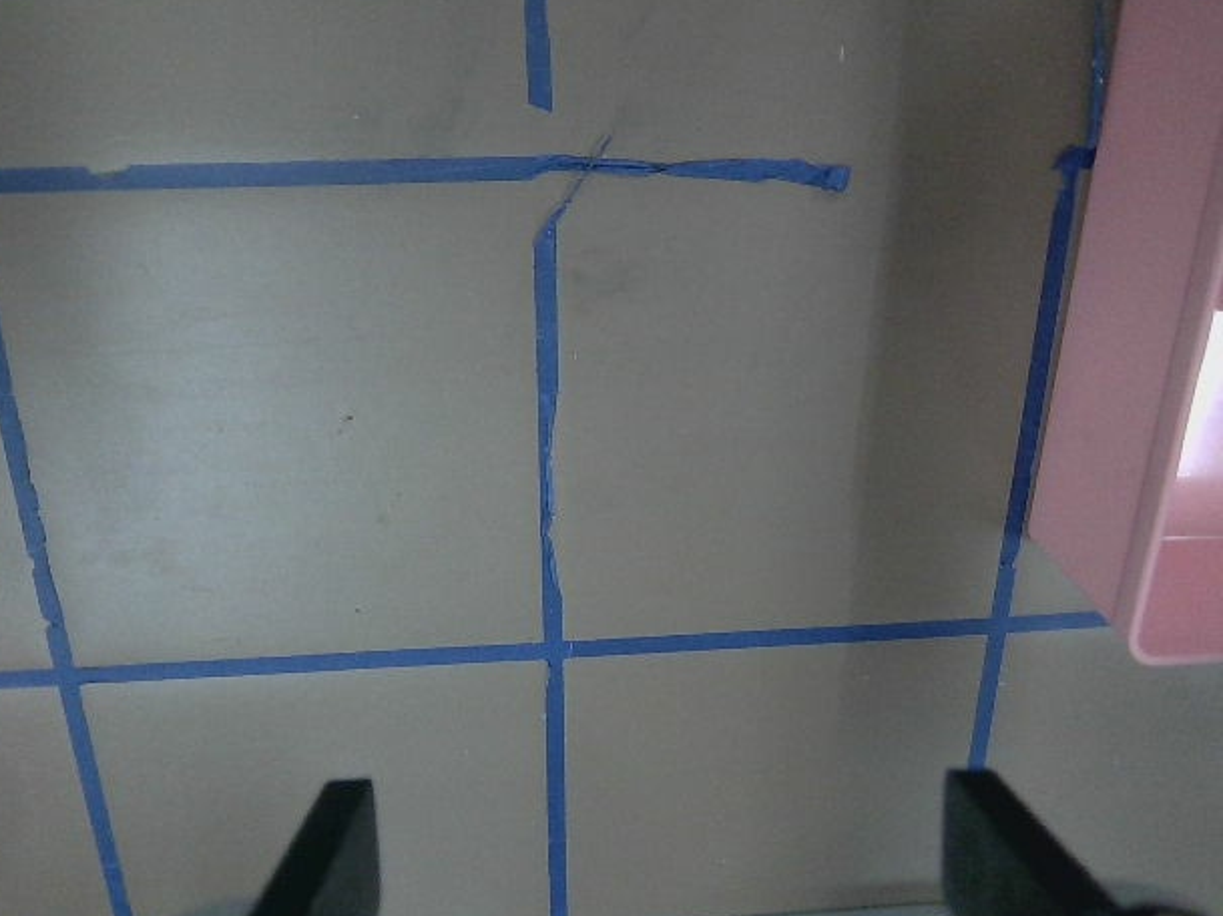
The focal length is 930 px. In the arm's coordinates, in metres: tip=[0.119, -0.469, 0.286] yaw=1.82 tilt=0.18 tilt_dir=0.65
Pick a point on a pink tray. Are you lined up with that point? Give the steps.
Pink tray: pixel (1127, 511)
Spot straight below the gripper: (564, 409)
Error right in the picture ≈ 0.234 m
Error up in the picture ≈ -0.038 m
Picture right, in the arm's axes = (cos(yaw), sin(yaw)) = (cos(1.82), sin(1.82)) = (-0.247, 0.969)
Picture up, in the arm's axes = (-sin(yaw), cos(yaw)) = (-0.969, -0.247)
Move = error right * picture right + error up * picture up = 0.234 * (-0.247, 0.969) + (-0.038) * (-0.969, -0.247) = (-0.021, 0.236) m
Goal = tip + move = (0.119, -0.469) + (-0.021, 0.236) = (0.098, -0.233) m
Length of the move = sqrt((-0.021)^2 + 0.236^2) = 0.237 m
Lined up (within 0.02 m)? 0.237 >= 0.02, so no
